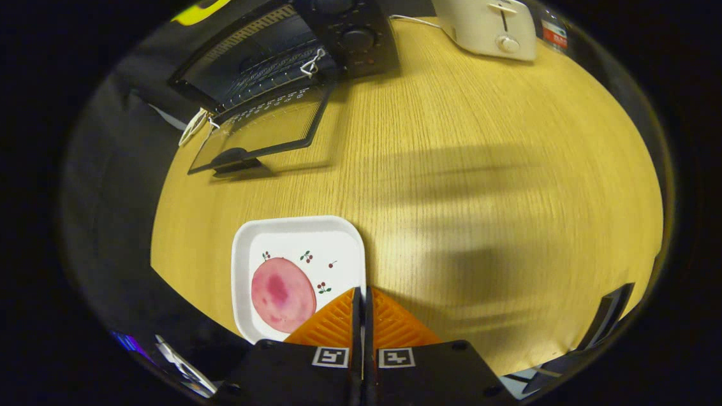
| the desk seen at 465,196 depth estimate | 14.5 cm |
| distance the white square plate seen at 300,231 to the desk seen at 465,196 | 14.4 cm |
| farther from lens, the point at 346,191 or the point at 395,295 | the point at 346,191 |
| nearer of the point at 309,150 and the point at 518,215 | the point at 518,215 |
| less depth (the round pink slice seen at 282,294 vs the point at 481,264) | the point at 481,264 |
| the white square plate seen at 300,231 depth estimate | 18.2 cm |
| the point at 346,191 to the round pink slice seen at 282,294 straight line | 12.4 cm |
